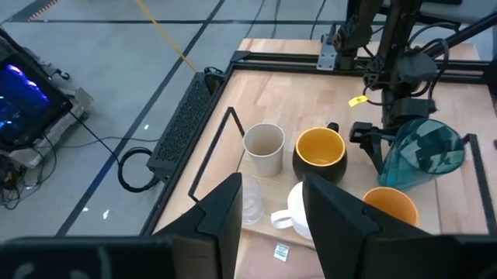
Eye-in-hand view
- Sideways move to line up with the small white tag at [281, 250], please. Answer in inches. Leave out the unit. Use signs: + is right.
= +2
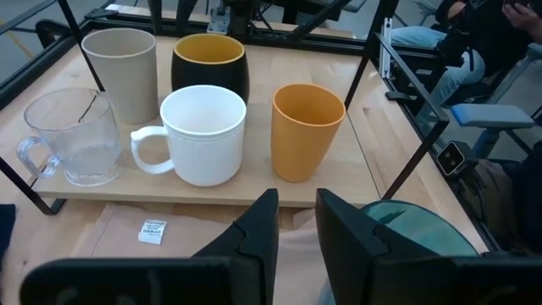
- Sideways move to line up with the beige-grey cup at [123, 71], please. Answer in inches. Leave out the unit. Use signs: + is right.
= -7
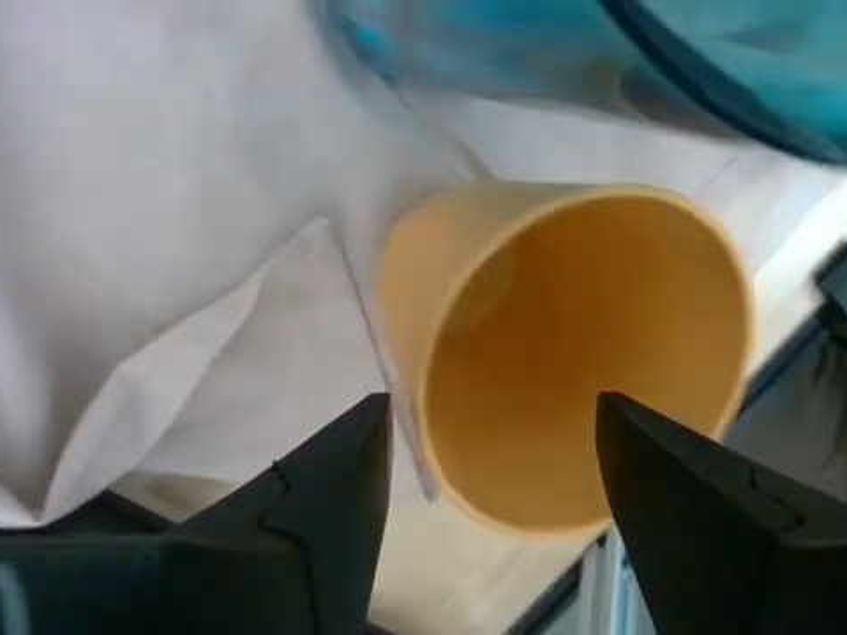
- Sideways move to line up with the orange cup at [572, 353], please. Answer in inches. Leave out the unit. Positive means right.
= +1
